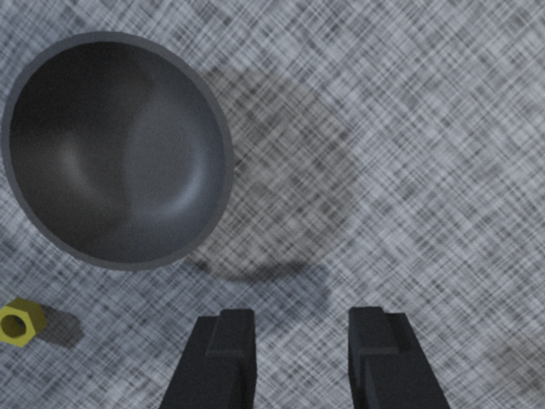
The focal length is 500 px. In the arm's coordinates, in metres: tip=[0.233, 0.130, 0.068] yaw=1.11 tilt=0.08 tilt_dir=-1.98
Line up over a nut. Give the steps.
Nut: pixel (28, 314)
Spot straight below the gripper: (310, 281)
Error right in the picture ~ -0.111 m
Error up in the picture ~ -0.013 m
Picture right, in the arm's axes = (cos(yaw), sin(yaw)) = (cos(1.11), sin(1.11)) = (0.445, 0.896)
Picture up, in the arm's axes = (-sin(yaw), cos(yaw)) = (-0.896, 0.445)
Move = error right * picture right + error up * picture up = -0.111 * (0.445, 0.896) + (-0.013) * (-0.896, 0.445) = (-0.038, -0.105) m
Target = tip + move = (0.233, 0.130) + (-0.038, -0.105) = (0.195, 0.025) m
Length of the move = sqrt((-0.038)**2 + (-0.105)**2) = 0.112 m
Lined up to begin with (within 0.02 m)? 0.112 >= 0.02, so no
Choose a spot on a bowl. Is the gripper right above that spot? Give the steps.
Bowl: pixel (117, 151)
Spot straight below the gripper: (310, 281)
Error right in the picture ~ -0.070 m
Error up in the picture ~ 0.050 m
Picture right, in the arm's axes = (cos(yaw), sin(yaw)) = (cos(1.11), sin(1.11)) = (0.445, 0.896)
Picture up, in the arm's axes = (-sin(yaw), cos(yaw)) = (-0.896, 0.445)
Move = error right * picture right + error up * picture up = -0.070 * (0.445, 0.896) + 0.050 * (-0.896, 0.445) = (-0.076, -0.040) m
Target = tip + move = (0.233, 0.130) + (-0.076, -0.040) = (0.157, 0.090) m
Length of the move = sqrt((-0.076)**2 + (-0.040)**2) = 0.086 m
Lined up (within 0.02 m)? 0.086 >= 0.02, so no
